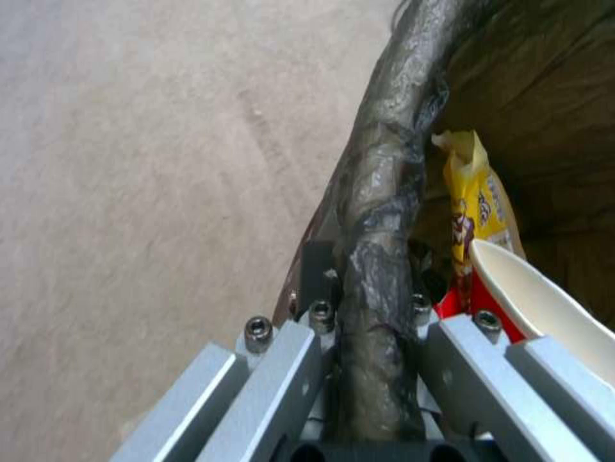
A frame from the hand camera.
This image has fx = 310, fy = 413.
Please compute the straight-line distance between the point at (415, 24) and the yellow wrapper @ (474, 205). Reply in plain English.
Approximately 14.4 cm.

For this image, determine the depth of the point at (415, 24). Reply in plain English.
It's roughly 13.3 cm from the lens.

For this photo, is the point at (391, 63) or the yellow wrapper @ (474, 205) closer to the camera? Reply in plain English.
The point at (391, 63), by the look of it.

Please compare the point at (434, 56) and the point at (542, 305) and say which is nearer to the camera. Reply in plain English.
It looks like the point at (434, 56) is nearer.

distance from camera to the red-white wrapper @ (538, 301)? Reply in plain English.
19.5 cm or so.

